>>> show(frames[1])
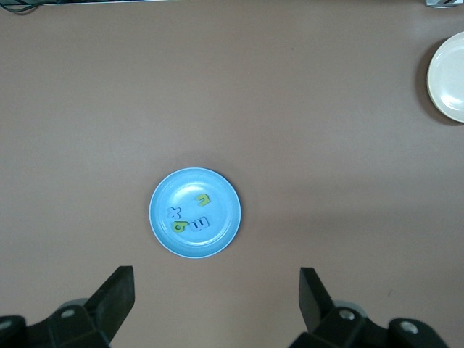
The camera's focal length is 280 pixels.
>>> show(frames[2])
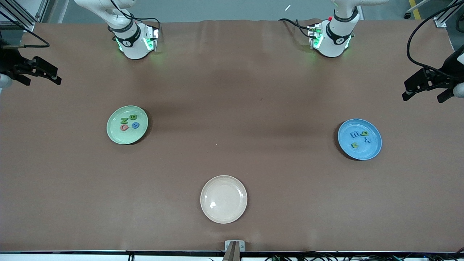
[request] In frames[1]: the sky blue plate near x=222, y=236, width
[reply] 7.9 inches
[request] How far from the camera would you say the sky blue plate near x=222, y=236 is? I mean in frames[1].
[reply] 24.7 inches
